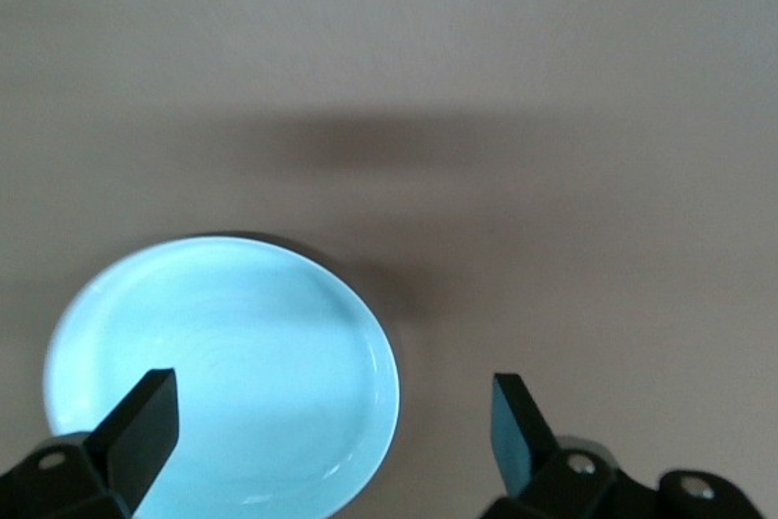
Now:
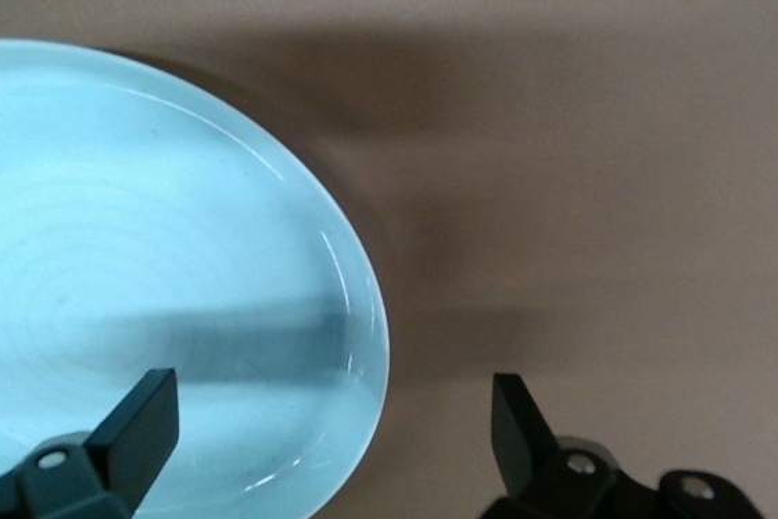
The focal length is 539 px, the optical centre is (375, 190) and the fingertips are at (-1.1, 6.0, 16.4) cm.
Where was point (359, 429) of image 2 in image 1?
[385, 432]
